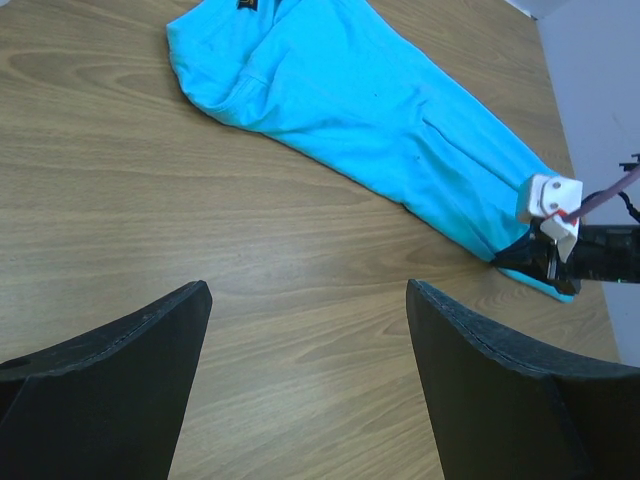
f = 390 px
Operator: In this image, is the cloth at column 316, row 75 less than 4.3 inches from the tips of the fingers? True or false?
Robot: false
